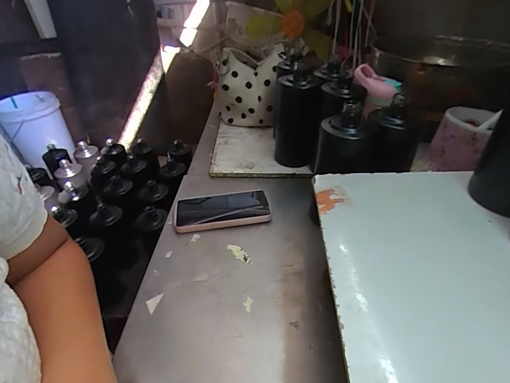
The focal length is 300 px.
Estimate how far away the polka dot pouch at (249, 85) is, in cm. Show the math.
Edges: (241, 51), (241, 126)
Real size across the line of sight ≈ 18.4 cm
Apparent size = 126 - 51 = 75 px
Distance = focal length · real size / apparent size = 300 · 18.4 / 75 = 73.6 cm
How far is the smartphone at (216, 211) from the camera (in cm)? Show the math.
Edges: (173, 217), (269, 205)
Real size across the line of sight ≈ 17.0 cm
Apparent size = √((269 - 173)² + (217 - 205)²) = 97 px
Distance = focal length · real size / apparent size = 300 · 17.0 / 97 = 52.6 cm
